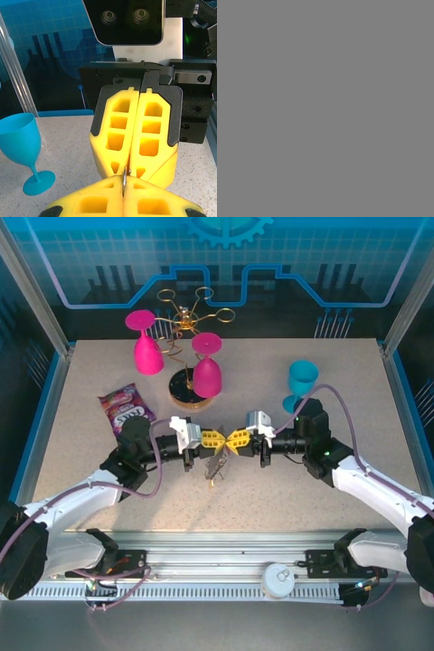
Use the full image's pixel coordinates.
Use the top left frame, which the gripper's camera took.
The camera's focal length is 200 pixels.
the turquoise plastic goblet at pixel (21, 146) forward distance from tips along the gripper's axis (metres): 0.232
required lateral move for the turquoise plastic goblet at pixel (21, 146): left
